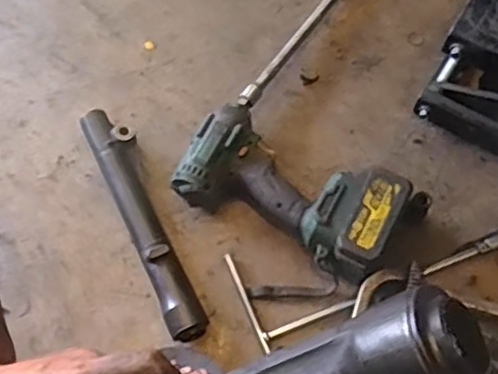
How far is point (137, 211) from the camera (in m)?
0.700
